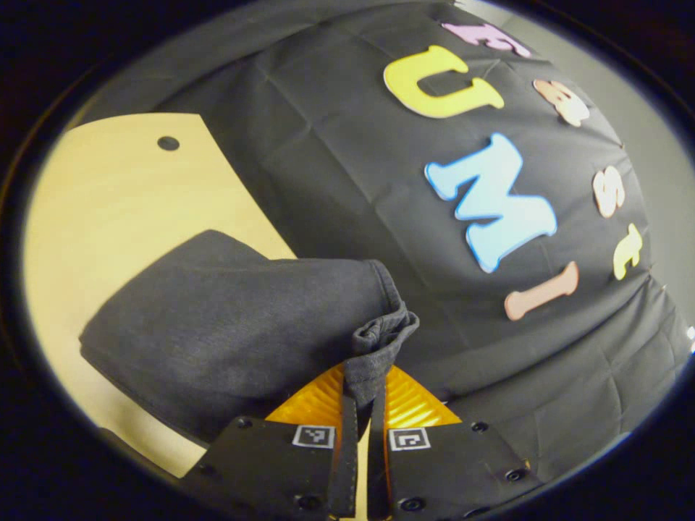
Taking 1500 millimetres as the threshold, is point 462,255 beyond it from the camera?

No.

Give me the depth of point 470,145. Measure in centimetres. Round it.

53

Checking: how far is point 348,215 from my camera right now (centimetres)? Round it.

66

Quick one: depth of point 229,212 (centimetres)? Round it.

48

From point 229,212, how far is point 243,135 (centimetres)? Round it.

45

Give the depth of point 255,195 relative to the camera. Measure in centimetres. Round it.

71

